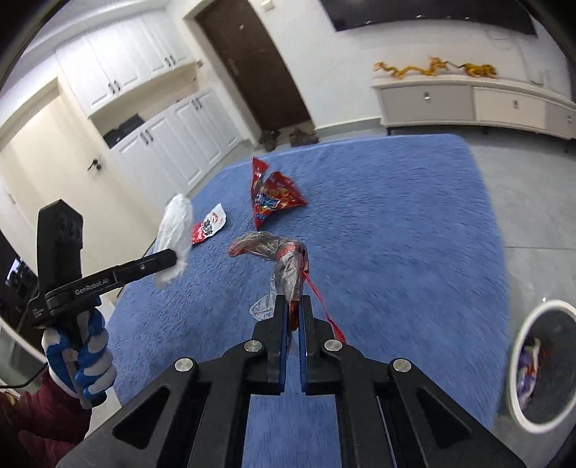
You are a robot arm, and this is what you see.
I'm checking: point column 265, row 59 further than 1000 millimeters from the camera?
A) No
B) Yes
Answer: B
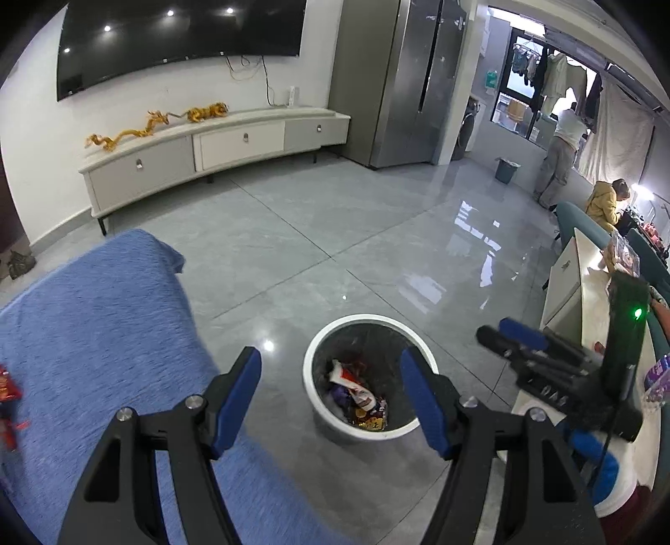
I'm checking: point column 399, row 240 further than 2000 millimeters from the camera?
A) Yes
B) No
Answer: B
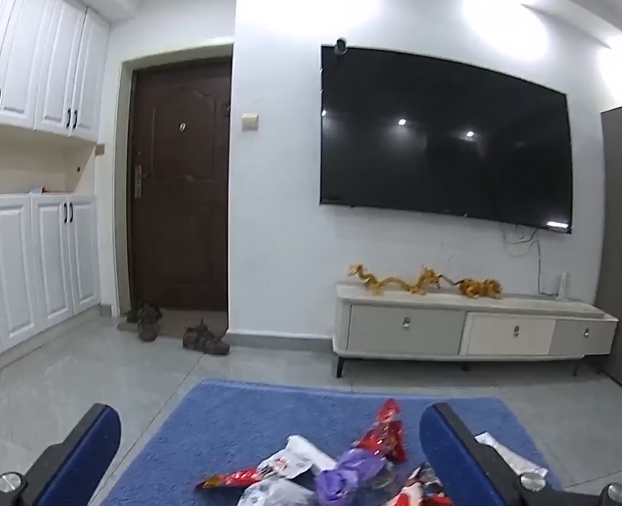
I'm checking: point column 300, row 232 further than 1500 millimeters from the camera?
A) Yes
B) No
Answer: A
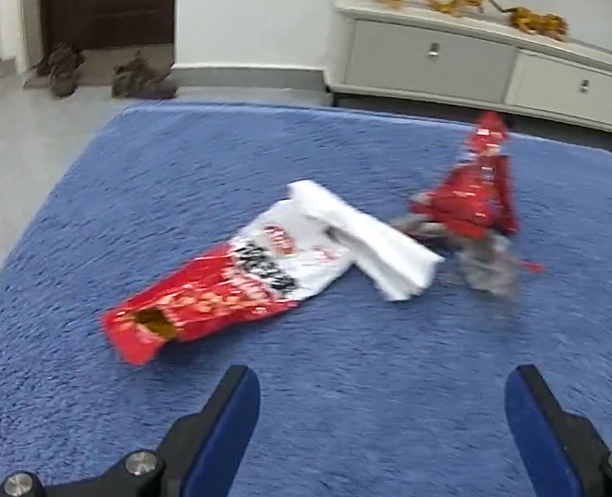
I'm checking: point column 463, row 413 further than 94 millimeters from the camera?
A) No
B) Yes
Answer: B
